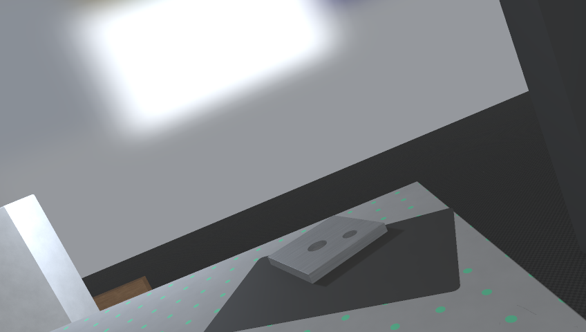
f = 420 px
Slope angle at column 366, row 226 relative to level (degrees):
0
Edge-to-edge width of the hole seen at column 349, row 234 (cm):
2.9
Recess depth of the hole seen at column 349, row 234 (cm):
0.9
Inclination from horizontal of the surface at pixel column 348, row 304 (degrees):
0
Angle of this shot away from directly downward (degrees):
80
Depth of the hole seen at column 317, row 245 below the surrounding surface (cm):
1.0
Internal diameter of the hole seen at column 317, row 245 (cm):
3.9
